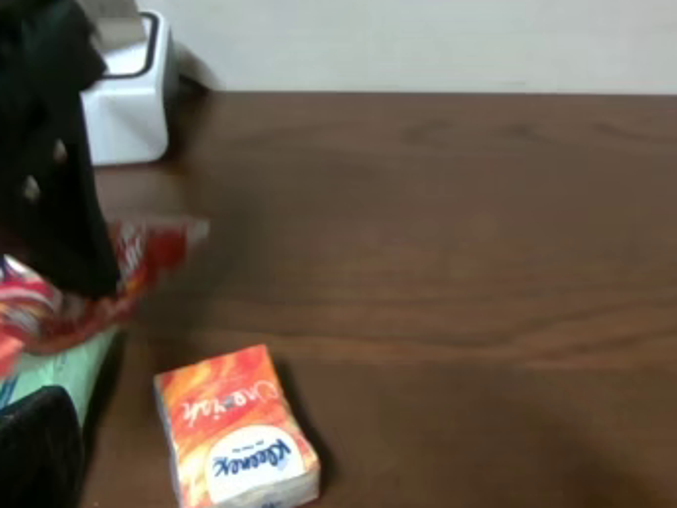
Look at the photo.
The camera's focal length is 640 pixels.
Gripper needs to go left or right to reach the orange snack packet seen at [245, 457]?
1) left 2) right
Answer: 1)
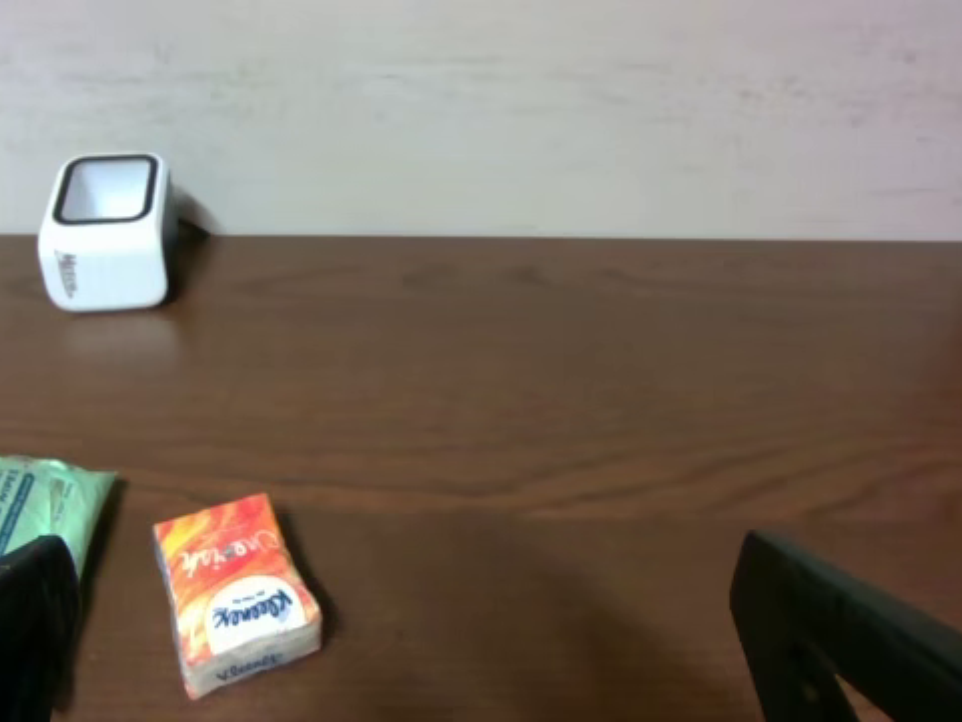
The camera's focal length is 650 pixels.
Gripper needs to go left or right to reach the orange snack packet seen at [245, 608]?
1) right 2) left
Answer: 2)
